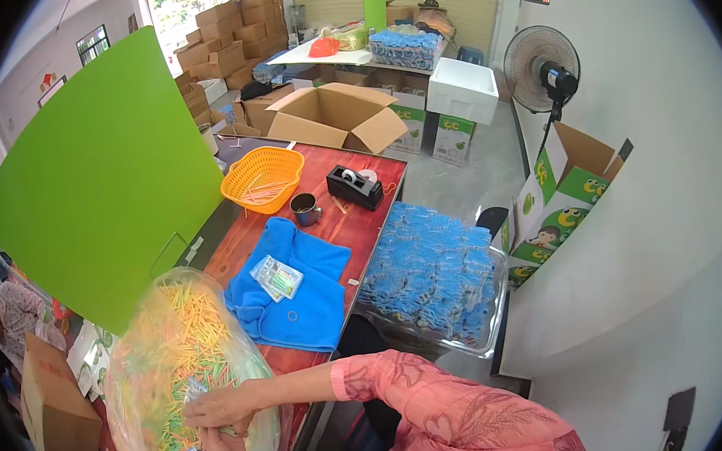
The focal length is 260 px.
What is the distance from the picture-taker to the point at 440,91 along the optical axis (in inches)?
52.90

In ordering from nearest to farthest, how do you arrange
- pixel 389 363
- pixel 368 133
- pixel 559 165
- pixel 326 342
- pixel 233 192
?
1. pixel 389 363
2. pixel 326 342
3. pixel 559 165
4. pixel 233 192
5. pixel 368 133

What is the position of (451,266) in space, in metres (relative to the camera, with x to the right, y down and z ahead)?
(0.239, 0.109, 0.660)

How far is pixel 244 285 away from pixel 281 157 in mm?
406

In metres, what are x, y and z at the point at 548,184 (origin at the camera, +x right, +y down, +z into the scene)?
(0.567, -0.132, 0.635)

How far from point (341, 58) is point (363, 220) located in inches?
51.39

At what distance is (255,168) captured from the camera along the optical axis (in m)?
0.77

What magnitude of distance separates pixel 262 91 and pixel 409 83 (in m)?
1.09

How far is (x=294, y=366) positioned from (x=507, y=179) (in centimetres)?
162.9

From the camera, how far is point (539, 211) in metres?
0.69

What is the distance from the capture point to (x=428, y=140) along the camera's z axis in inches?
63.46

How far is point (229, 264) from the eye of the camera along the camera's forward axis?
0.62m

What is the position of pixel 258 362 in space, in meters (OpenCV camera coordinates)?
(-0.197, 0.259, 0.420)

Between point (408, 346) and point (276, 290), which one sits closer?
point (276, 290)

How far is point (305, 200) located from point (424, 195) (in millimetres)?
1002

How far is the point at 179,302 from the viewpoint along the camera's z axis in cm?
50.6

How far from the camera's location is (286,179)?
77.4 cm

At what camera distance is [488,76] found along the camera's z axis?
1.40 metres

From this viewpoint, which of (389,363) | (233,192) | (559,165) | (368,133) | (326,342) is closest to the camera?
(389,363)

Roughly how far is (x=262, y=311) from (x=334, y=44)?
1637 mm

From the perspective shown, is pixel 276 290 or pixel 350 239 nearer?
pixel 276 290

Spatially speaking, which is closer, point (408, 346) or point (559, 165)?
point (559, 165)

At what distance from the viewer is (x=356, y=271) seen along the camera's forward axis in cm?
59.8
